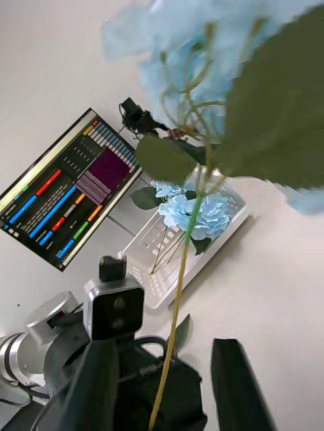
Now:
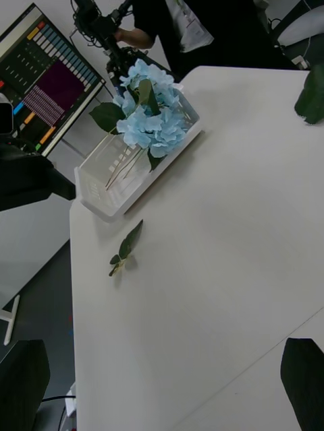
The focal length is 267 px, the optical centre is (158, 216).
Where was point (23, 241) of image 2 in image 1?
hidden
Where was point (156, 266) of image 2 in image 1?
[209, 379]
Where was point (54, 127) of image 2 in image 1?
[101, 206]
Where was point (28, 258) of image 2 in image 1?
hidden
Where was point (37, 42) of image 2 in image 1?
[91, 136]
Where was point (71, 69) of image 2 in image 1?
[118, 154]
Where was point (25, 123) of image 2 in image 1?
[76, 203]
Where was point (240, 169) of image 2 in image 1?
[301, 262]
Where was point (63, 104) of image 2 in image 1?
[110, 185]
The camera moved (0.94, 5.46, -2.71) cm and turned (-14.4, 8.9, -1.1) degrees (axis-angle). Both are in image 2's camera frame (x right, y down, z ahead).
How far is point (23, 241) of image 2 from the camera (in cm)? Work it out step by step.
In image 1: hidden, so can't triangulate
Estimated depth ≈ 273.9 cm
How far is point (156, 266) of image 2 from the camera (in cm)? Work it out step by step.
In image 1: (209, 379)
Lens distortion: too large to triangulate
Estimated depth ≈ 51.1 cm
